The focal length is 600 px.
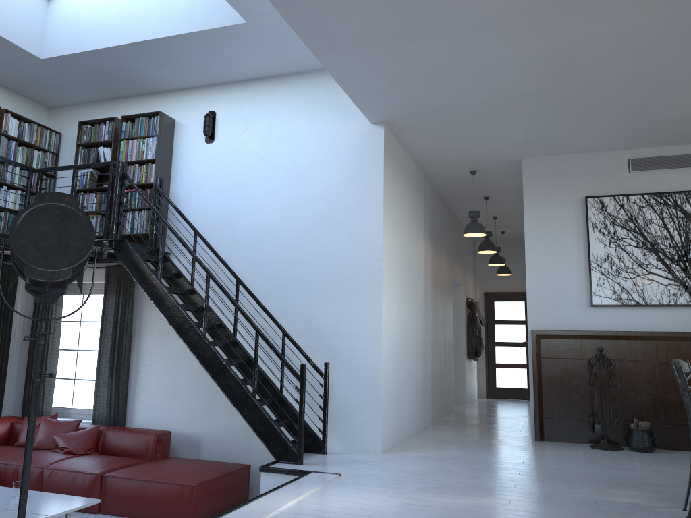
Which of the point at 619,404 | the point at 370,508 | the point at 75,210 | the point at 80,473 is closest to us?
the point at 75,210

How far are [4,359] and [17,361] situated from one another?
33cm

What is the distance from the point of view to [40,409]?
6.95 m

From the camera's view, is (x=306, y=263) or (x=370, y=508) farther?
(x=306, y=263)

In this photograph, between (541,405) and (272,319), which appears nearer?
(272,319)

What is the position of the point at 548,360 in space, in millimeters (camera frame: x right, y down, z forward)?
(2308, 1424, 6783)

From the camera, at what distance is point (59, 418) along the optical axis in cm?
702

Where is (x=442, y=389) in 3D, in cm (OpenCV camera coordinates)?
(141, 225, 871)

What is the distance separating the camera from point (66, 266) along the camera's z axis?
90.8 inches

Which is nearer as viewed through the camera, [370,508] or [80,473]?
[370,508]

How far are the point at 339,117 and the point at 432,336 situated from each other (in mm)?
3437

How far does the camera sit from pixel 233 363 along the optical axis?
5726 millimetres

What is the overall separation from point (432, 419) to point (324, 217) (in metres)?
3.44

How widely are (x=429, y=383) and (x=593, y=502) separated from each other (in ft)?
12.9

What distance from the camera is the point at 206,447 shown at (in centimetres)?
627

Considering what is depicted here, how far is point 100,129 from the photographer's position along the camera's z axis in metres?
7.21

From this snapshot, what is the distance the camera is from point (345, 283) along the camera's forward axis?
20.0 feet

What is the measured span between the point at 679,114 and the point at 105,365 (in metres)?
6.62

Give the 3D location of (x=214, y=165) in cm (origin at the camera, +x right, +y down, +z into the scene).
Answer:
(-150, -80, 688)

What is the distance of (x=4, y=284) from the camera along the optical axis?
7.06 metres

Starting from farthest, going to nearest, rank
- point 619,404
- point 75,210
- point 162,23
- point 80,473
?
point 619,404 → point 162,23 → point 80,473 → point 75,210

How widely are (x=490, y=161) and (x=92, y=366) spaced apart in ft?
17.9

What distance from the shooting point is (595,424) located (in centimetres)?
621
